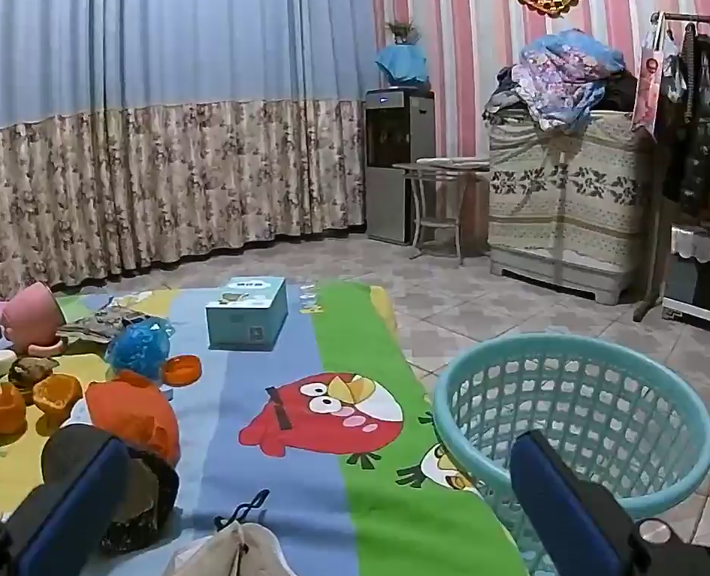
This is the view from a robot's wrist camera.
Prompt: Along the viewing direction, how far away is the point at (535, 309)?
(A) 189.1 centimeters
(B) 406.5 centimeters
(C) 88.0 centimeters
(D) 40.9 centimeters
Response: A

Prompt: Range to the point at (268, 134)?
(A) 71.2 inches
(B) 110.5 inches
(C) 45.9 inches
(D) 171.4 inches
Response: B

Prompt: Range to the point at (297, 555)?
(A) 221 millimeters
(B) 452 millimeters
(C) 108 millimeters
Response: A

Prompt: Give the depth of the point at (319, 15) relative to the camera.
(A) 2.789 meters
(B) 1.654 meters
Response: A

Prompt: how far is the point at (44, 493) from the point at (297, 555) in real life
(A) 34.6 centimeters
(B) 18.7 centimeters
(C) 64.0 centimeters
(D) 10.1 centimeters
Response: B

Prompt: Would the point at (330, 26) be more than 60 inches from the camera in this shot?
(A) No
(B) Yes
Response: B

